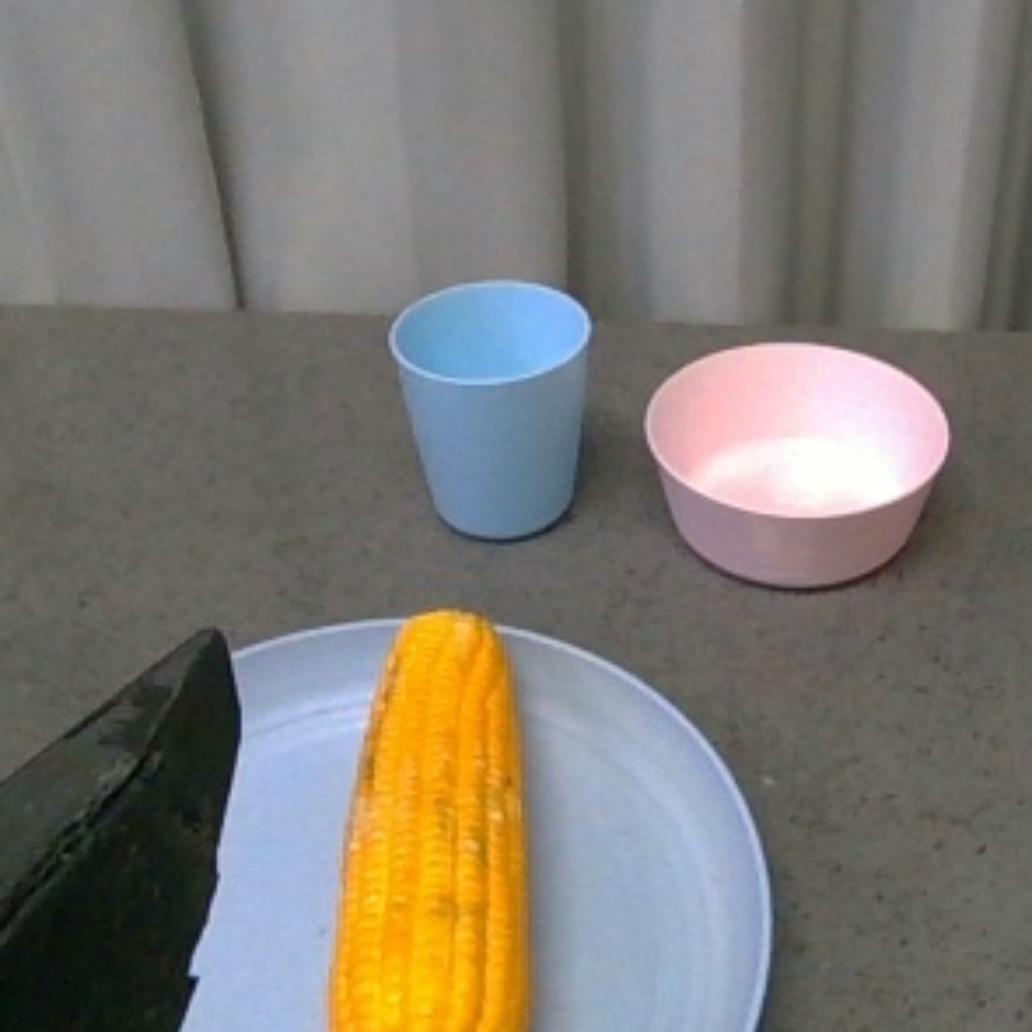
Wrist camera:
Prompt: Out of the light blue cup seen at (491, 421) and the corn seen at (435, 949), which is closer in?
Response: corn

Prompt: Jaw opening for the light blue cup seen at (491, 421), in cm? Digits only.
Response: 6.7

